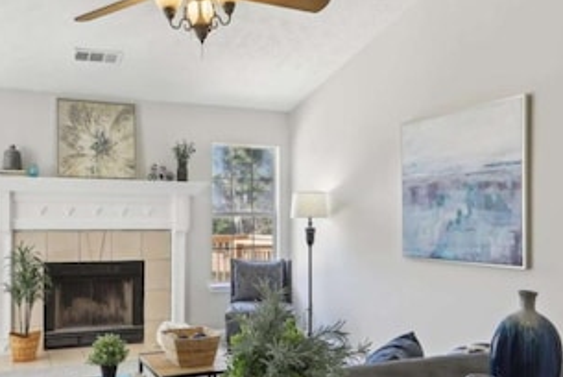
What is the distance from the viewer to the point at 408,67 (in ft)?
14.4

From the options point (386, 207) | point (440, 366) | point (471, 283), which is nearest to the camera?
point (440, 366)

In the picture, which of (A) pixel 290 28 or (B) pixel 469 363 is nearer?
(B) pixel 469 363

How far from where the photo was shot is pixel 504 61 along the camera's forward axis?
3697 mm

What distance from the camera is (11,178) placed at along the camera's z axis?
4448mm

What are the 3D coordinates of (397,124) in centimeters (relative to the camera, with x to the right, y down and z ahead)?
(88, -49, 447)

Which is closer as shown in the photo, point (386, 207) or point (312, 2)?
point (312, 2)

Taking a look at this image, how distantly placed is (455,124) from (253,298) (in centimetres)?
239

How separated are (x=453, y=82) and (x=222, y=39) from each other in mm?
1778

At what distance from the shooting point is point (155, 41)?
14.2 feet

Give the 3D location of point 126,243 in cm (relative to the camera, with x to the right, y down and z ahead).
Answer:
(-155, 54, 510)

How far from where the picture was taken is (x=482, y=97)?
3.83 meters

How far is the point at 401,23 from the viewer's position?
4458mm

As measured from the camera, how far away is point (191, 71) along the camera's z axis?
4834 mm

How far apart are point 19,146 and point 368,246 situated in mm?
3282

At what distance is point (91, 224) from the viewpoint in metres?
4.94

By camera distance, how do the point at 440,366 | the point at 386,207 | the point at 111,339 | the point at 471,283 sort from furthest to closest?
the point at 386,207 → the point at 471,283 → the point at 111,339 → the point at 440,366

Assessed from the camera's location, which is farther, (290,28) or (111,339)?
(290,28)

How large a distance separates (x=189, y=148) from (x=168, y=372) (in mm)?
2861

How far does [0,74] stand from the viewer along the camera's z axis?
14.4 feet

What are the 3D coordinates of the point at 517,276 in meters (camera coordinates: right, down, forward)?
(1.44, 0.56, 3.59)

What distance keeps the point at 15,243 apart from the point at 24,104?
129 centimetres

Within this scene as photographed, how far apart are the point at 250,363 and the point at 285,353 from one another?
0.09 metres
